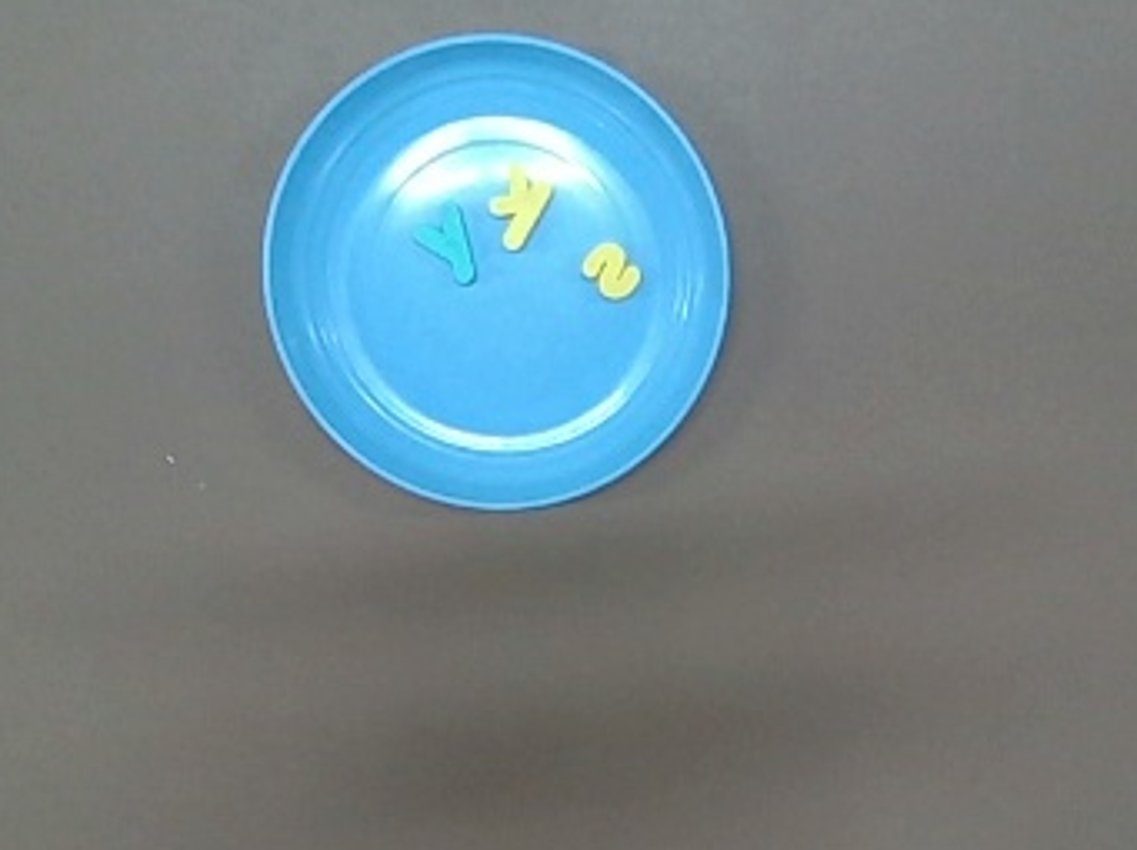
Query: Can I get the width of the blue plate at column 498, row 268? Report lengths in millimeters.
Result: 197 mm.
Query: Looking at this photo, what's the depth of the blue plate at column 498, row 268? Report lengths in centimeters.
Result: 56 cm.
